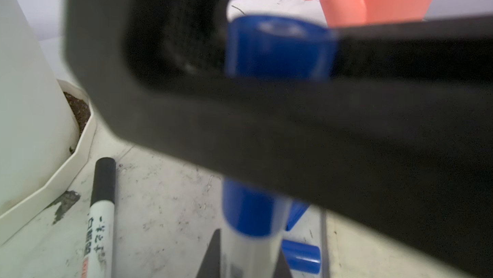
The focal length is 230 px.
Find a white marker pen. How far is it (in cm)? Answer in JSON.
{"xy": [100, 200], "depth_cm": 14.7}
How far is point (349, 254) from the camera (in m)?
0.14
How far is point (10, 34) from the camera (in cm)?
12.3
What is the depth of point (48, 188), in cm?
14.8
